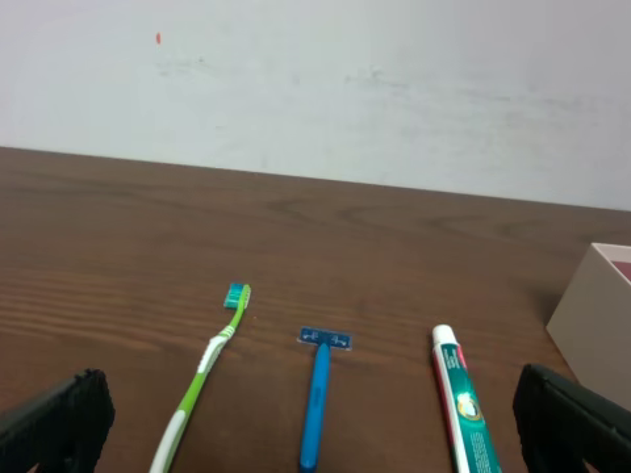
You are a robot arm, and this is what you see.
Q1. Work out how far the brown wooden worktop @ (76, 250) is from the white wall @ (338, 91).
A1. 0.365 m

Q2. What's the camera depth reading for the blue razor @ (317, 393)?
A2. 0.278 m

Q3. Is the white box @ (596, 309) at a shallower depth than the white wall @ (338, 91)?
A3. yes

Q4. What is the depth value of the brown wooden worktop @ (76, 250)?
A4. 0.406 m

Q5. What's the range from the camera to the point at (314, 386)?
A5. 0.283 m

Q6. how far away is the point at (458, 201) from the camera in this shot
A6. 0.605 m

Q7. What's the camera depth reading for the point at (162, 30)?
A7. 0.524 m

